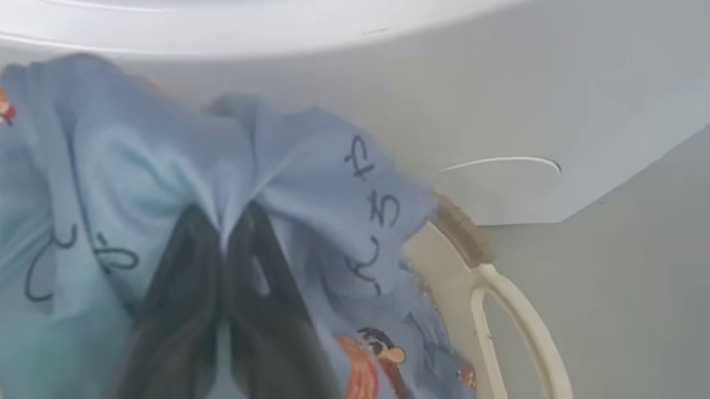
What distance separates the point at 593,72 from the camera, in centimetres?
28.1
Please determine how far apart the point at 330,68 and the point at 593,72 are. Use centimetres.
12.1
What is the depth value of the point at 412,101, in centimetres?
27.3
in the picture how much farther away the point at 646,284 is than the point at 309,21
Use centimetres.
27.3
